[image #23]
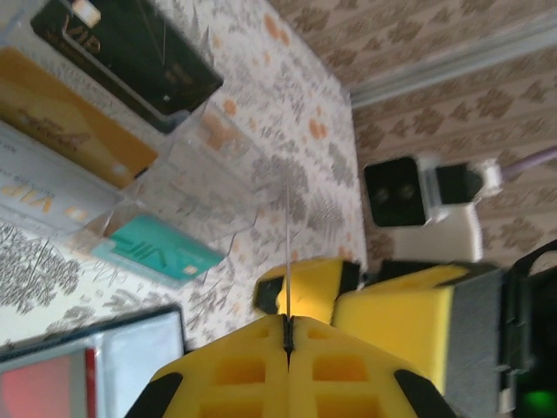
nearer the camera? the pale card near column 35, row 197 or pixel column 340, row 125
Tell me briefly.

The pale card near column 35, row 197, I think.

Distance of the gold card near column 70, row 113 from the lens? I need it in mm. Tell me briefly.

Depth: 177 mm.

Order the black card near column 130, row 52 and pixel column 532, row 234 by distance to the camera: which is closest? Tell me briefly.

the black card near column 130, row 52

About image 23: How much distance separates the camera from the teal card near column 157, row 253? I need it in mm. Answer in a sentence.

It's 260 mm away.

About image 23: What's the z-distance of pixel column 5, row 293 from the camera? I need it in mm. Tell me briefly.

About 199 mm from the camera.

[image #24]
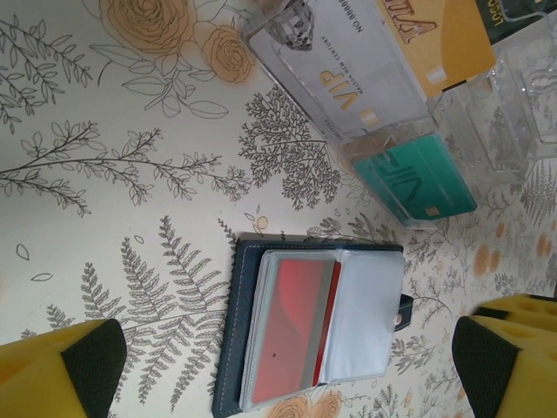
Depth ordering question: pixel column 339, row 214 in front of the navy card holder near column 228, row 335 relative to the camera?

No

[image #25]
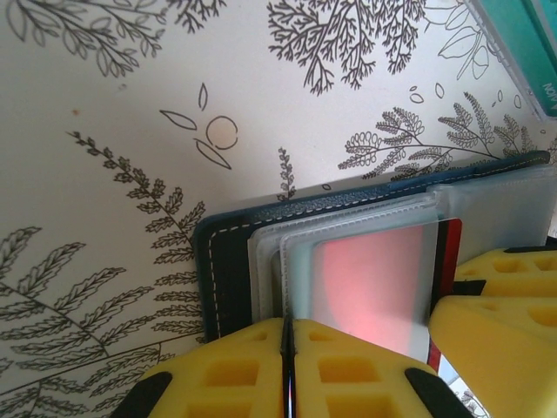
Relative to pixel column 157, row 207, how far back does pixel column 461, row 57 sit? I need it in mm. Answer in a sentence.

That's about 33 mm.

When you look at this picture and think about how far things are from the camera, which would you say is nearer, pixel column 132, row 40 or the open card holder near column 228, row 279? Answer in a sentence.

That would be pixel column 132, row 40.

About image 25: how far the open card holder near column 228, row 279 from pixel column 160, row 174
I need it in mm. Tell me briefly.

30 mm

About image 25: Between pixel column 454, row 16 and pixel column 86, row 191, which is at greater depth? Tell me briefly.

Pixel column 454, row 16.

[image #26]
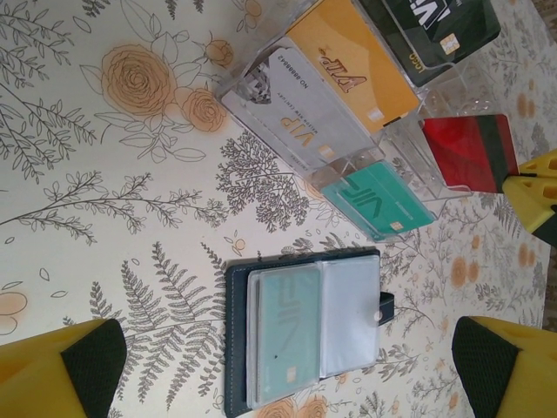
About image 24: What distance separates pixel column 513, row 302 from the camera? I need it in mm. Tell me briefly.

About 192 mm.

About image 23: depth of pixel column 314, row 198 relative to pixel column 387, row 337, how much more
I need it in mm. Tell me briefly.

Approximately 461 mm.

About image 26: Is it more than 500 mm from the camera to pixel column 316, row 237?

No

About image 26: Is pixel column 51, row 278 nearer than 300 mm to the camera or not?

Yes

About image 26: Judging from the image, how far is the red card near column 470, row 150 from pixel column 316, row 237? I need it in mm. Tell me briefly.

Estimated: 132 mm.

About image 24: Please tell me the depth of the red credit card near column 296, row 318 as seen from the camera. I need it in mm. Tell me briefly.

Looks like 206 mm.

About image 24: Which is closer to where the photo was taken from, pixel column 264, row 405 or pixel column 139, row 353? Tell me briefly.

Pixel column 139, row 353, by the look of it.

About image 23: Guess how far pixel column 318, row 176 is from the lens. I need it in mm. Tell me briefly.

598 mm.

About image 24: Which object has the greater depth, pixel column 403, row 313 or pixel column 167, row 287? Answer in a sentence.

Pixel column 403, row 313 is the more distant one.

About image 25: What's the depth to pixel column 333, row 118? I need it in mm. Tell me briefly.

Somewhere near 88 mm.

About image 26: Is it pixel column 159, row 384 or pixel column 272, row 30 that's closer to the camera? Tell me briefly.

Pixel column 159, row 384, I think.

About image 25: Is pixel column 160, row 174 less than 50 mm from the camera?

No

